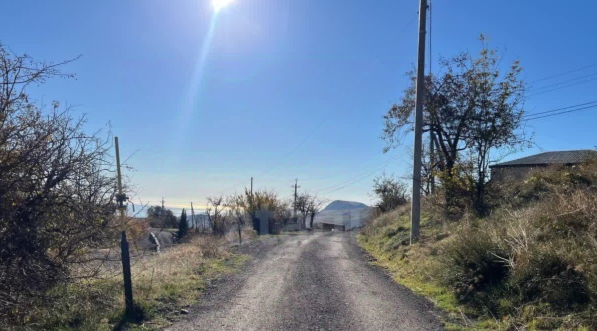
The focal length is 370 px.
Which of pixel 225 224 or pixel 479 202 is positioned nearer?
pixel 479 202

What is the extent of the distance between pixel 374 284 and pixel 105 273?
5.47 m

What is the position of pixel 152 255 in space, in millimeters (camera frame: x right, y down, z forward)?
(-5904, 3636, 14750)

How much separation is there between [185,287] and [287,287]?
83.2 inches

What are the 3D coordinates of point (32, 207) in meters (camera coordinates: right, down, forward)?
(-3.23, 0.52, 4.41)

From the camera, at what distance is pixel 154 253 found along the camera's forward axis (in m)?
13.4

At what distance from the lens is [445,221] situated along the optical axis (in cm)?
1266

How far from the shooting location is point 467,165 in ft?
38.4

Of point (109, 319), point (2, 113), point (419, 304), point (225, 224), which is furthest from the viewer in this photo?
point (225, 224)

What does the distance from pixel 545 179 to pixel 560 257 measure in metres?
6.74

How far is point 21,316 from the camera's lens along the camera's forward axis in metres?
4.45

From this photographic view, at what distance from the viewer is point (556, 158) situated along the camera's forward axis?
107ft

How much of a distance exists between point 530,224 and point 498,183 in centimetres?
647

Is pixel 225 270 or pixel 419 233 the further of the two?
pixel 419 233

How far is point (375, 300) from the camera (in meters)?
6.78

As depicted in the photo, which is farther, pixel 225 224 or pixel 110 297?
pixel 225 224

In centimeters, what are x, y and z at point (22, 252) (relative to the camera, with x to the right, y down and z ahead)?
(-323, 102, 424)

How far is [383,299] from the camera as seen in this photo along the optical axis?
6.85 m

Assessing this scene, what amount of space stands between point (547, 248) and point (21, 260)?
6.93m

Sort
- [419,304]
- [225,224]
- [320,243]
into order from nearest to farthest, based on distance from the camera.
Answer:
[419,304], [320,243], [225,224]

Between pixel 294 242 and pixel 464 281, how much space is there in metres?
12.6

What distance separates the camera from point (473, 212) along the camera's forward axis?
1147 cm

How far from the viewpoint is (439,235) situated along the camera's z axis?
1122 centimetres
